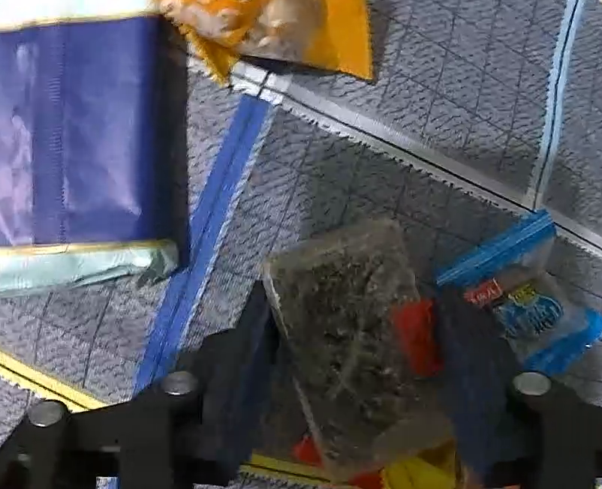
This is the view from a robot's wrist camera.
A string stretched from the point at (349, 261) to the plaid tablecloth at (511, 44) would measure 10.9cm.
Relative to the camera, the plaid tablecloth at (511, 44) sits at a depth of 14.8cm.
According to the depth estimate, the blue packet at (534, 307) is 12.8cm from the camera.
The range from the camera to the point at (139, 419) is 7.5cm.
